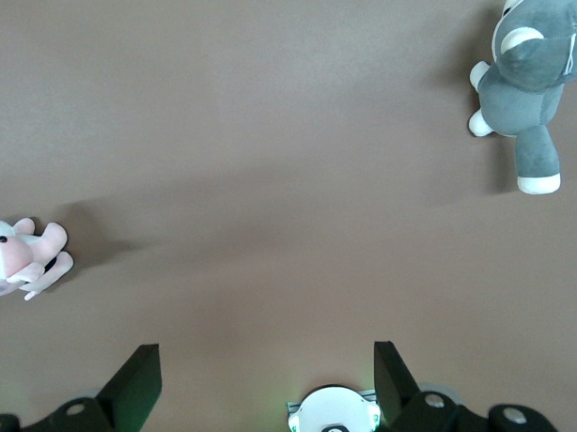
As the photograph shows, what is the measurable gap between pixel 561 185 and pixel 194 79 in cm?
63.0

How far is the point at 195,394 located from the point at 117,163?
1.572 ft

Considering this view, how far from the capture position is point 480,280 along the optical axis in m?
0.656

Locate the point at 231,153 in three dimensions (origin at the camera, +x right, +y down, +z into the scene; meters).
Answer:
(-0.093, -0.102, 0.597)

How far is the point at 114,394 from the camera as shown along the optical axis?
0.374ft

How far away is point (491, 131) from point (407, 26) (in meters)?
0.205

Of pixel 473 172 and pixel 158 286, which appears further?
pixel 158 286

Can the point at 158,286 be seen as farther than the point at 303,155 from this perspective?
Yes

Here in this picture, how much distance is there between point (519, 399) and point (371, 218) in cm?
50.6

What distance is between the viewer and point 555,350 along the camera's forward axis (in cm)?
69.7

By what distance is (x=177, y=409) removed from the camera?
747mm

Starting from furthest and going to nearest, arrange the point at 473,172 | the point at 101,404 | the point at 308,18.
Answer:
1. the point at 473,172
2. the point at 308,18
3. the point at 101,404

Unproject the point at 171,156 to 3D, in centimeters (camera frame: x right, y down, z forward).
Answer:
(-19.2, -9.8, 59.9)

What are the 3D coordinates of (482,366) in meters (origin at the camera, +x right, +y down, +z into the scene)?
(0.384, 0.298, 0.709)

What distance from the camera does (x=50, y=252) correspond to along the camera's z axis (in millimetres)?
598

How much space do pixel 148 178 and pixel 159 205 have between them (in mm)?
47

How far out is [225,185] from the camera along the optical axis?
2.009 ft

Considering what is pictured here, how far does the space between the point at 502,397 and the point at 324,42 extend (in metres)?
0.761

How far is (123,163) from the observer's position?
1.983 ft

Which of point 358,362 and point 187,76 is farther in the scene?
point 358,362

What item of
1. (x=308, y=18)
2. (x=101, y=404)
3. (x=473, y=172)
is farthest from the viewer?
(x=473, y=172)

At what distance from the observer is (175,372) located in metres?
0.720

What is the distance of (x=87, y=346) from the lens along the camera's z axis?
70.4 cm
